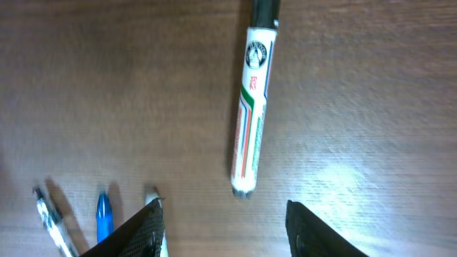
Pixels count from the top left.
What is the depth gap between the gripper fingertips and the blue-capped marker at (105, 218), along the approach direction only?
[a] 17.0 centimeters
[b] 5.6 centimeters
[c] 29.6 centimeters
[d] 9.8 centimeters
[b] 5.6 centimeters
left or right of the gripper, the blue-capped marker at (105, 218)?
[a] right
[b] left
[b] left
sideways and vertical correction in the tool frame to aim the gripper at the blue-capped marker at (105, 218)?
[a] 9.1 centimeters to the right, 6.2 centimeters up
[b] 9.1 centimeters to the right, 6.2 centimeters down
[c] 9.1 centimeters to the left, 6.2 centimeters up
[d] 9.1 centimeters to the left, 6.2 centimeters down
[d] 9.1 centimeters to the left, 6.2 centimeters down
